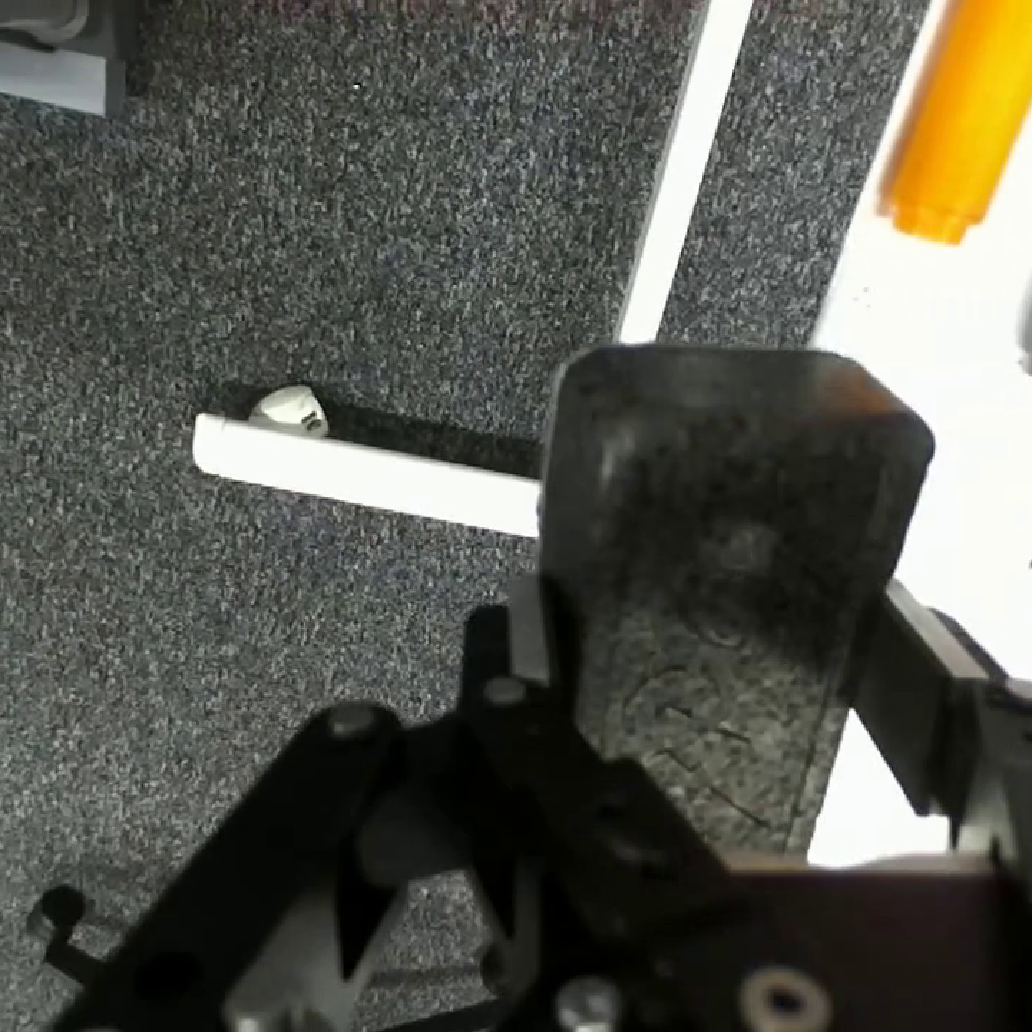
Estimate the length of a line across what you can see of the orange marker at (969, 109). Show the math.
Physical size ~ 1.9 cm
Edge pixels: (918, 89), (1021, 130)
Apparent size = sqrt((1021 - 918)**2 + (130 - 89)**2) = 111 px
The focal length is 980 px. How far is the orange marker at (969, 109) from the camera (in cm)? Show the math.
Depth = focal length * physical size / apparent size = 980 * 1.9 / 111 = 16.8 cm
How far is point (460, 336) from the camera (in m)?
1.00
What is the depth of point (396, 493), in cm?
96.8
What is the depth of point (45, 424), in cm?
104.4
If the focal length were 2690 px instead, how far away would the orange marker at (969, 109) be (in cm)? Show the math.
Depth = focal length * physical size / apparent size = 2690 * 1.9 / 111 = 46.0 cm
